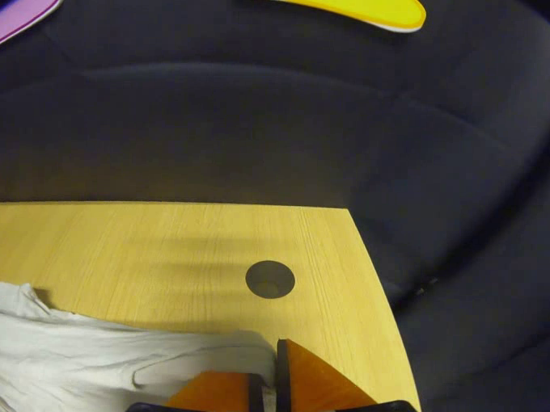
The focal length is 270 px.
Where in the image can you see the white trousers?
[56, 362]

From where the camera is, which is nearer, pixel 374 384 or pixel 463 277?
pixel 374 384

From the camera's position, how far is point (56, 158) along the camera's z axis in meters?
0.252

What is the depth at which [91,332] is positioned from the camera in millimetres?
151

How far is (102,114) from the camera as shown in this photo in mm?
221

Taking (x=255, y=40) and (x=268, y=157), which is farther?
(x=268, y=157)

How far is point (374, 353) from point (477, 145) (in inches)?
13.12

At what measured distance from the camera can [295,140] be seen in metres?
0.288

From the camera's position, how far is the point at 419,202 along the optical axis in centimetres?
33.8

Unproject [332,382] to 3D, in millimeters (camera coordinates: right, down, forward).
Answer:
(25, 82, 82)

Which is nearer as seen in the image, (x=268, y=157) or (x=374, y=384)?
(x=374, y=384)

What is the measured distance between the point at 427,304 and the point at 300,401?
41.3 centimetres

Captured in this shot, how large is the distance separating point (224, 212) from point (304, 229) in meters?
0.113

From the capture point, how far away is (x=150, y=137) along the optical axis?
0.857 feet

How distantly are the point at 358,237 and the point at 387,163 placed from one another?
0.402 ft

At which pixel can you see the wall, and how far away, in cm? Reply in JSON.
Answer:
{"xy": [233, 128], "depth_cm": 26.7}

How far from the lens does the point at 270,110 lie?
25.3cm

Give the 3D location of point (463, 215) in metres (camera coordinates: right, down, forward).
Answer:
(0.277, 0.007, 0.307)

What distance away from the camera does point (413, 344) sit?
37.0 centimetres
